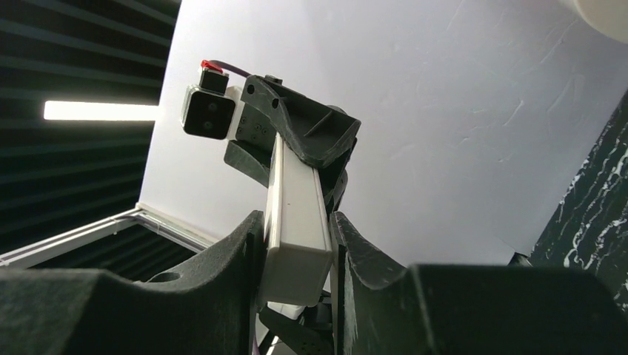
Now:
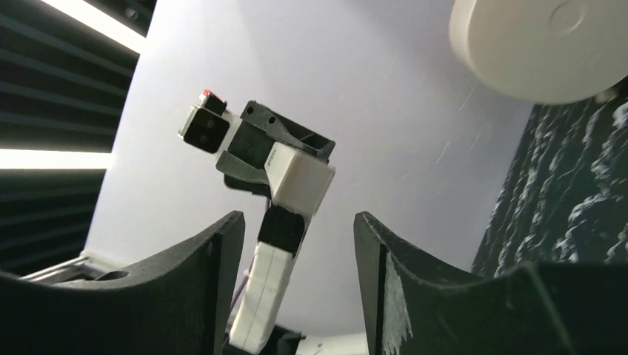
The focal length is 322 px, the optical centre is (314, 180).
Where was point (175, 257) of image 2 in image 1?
on the gripper
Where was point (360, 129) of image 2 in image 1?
[416, 85]
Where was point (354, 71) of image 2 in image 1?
[414, 15]
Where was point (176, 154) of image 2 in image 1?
hidden
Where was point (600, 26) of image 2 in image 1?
out of view
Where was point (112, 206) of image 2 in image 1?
[161, 161]
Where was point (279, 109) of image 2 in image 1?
[326, 62]
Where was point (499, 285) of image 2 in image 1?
on the gripper
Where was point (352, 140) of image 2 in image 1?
[405, 98]
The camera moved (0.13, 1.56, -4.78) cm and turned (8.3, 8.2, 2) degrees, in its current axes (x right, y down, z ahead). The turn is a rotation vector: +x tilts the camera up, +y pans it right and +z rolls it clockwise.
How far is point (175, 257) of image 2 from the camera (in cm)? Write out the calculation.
Same point in image 1: it moves with the camera, so can't triangulate
Depth ≈ 9.0 cm
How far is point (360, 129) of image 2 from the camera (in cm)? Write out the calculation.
Same point in image 1: (416, 85)
Lens distortion: small
Corrected for the turn = (416, 85) rotated by (-8.3, -8.2, -2) degrees = (362, 134)
Parallax in y = 134 − 129 = 5 px, too small to triangulate
Depth ≈ 76.1 cm
